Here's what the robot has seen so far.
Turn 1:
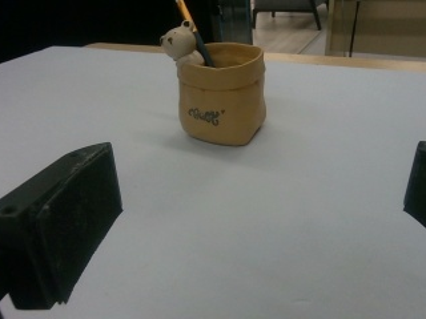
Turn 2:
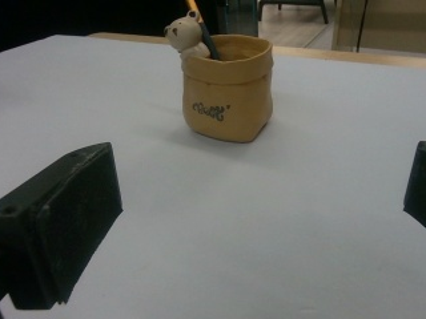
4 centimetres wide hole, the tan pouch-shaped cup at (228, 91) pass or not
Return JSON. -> {"answer": false}
